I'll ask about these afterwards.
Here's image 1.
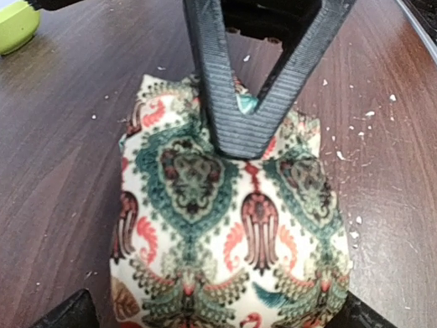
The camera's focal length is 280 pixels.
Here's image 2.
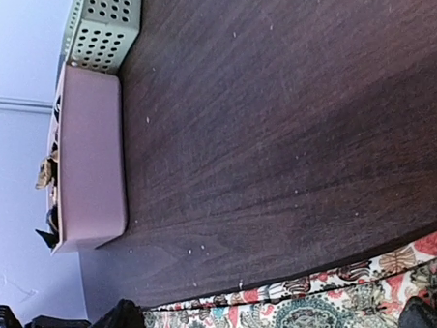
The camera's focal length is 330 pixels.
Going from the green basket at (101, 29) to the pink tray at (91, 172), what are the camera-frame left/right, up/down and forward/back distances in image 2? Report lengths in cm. Left by 0.3 cm, down by 17.1 cm, back by 0.4 cm.
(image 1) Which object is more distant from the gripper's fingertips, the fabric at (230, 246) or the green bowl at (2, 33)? The green bowl.
